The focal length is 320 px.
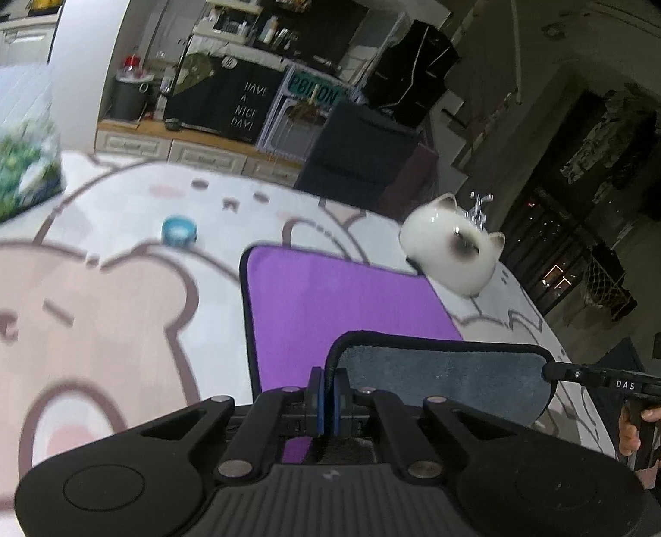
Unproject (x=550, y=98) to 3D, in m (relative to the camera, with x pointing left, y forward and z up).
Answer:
(-2.063, 2.213, 1.680)

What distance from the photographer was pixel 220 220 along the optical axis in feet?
1.18

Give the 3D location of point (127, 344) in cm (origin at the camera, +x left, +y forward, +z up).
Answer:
(15.1, 20.0, -5.2)

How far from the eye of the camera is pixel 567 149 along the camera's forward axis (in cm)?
222.1

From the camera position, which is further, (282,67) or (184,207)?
(282,67)

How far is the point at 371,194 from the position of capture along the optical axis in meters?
1.29

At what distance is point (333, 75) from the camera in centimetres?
188.9

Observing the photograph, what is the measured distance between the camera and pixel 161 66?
1588mm

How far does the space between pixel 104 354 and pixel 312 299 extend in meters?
0.20

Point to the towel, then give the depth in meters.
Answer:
(331, 304), 0.332 meters

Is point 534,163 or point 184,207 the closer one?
point 184,207

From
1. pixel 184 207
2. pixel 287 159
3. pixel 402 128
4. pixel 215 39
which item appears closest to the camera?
pixel 184 207

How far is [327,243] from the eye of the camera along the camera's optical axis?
424mm

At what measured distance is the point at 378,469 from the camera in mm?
57

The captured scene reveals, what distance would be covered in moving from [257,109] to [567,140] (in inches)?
104.68

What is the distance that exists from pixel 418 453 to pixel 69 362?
228 millimetres

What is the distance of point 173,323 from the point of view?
233 mm

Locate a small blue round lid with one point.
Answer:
[179,230]

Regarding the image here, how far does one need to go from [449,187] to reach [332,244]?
88.87 inches
